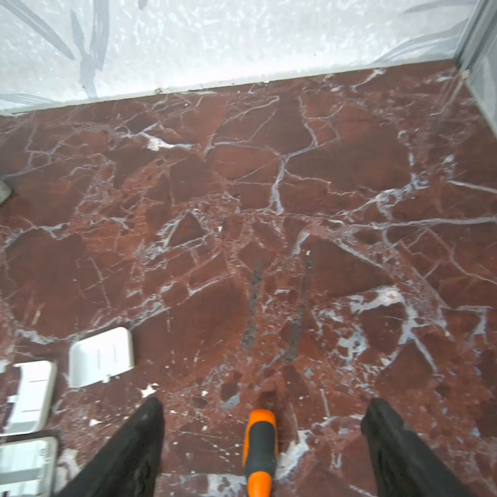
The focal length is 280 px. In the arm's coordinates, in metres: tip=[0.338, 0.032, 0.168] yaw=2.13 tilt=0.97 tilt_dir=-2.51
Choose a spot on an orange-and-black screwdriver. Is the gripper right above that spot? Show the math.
Orange-and-black screwdriver: at (260, 442)
Going straight down, the gripper lands at: (279, 412)
Gap right in the picture: about -0.014 m
Gap up in the picture: about -0.018 m
Picture right, in the arm's axes = (cos(yaw), sin(yaw)) = (cos(2.13), sin(2.13)) = (-0.531, 0.848)
Picture up, in the arm's axes = (-sin(yaw), cos(yaw)) = (-0.848, -0.531)
Move = gap right * picture right + gap up * picture up = -0.014 * (-0.531, 0.848) + (-0.018) * (-0.848, -0.531) = (0.023, -0.002) m
Target = tip + move = (0.338, 0.032) + (0.023, -0.002) = (0.361, 0.030) m
Length of the move = sqrt(0.023^2 + (-0.002)^2) = 0.023 m
Lined up (within 0.02 m)? 0.023 >= 0.02, so no
